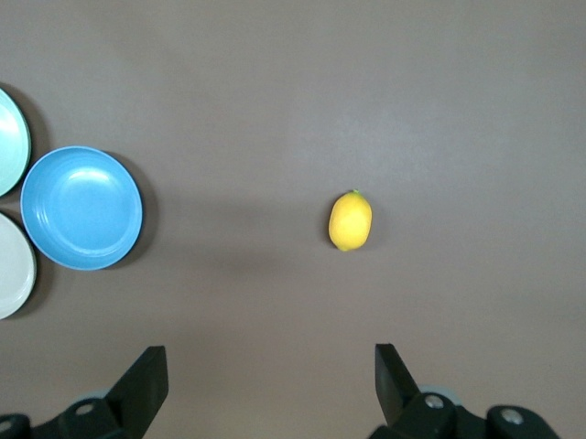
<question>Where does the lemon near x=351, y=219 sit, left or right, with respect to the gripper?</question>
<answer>Right.</answer>
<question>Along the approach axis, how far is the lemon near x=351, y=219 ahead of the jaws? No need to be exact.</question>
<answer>Approx. 36 cm.</answer>
